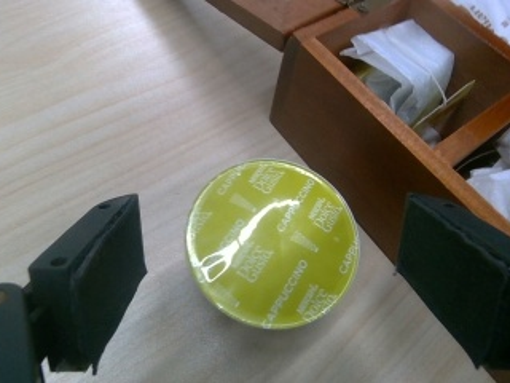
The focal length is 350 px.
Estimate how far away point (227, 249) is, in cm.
10.2
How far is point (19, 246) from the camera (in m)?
0.133
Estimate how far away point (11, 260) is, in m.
0.130
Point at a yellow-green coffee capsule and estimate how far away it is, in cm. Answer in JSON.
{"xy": [271, 241], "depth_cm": 10.3}
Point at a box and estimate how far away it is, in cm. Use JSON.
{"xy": [345, 150], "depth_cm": 13.0}
